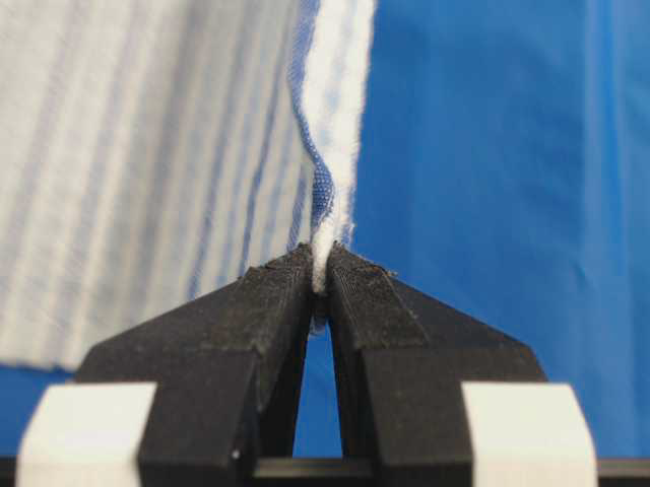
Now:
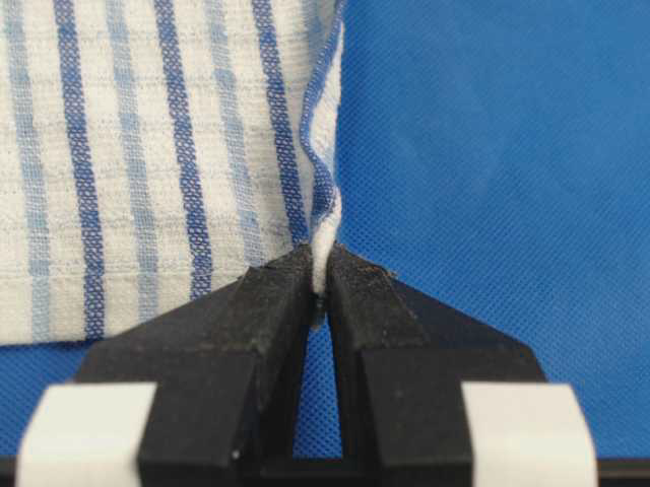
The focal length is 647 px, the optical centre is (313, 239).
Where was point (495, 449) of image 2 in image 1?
on the gripper
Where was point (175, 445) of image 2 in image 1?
on the gripper
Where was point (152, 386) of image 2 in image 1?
on the gripper
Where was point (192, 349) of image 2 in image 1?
on the gripper
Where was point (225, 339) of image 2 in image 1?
on the gripper
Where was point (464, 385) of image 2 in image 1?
on the gripper
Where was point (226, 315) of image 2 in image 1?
on the gripper
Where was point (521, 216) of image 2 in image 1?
out of view
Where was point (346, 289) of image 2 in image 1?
on the gripper
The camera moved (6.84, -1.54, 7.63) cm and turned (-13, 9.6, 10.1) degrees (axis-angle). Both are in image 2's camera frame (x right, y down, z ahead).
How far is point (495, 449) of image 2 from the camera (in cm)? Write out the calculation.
Match in image 1: it moves with the camera, so can't triangulate
Depth ≈ 6.8 cm
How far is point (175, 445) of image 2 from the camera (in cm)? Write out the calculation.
Match in image 1: it moves with the camera, so can't triangulate
Depth ≈ 6.8 cm
